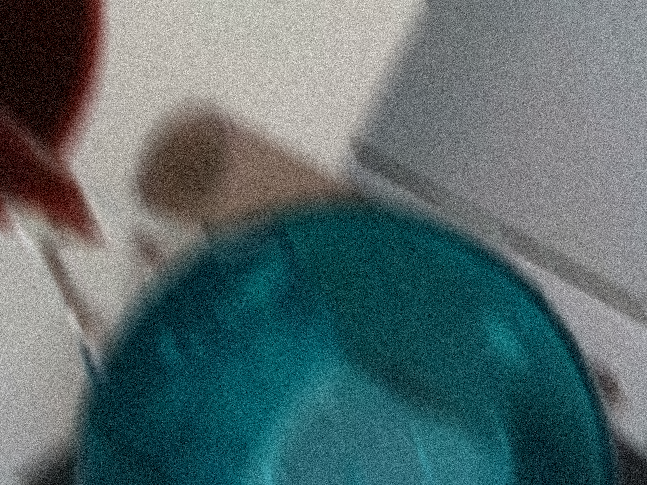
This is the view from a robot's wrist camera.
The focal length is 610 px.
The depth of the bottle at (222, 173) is 29.7 cm.
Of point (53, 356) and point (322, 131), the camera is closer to point (53, 356).
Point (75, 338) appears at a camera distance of 32.1 cm.
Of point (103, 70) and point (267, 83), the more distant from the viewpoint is point (267, 83).
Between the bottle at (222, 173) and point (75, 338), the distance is 11.8 cm.
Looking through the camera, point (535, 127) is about 53.1 cm away.
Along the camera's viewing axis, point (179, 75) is 26.6 cm out.
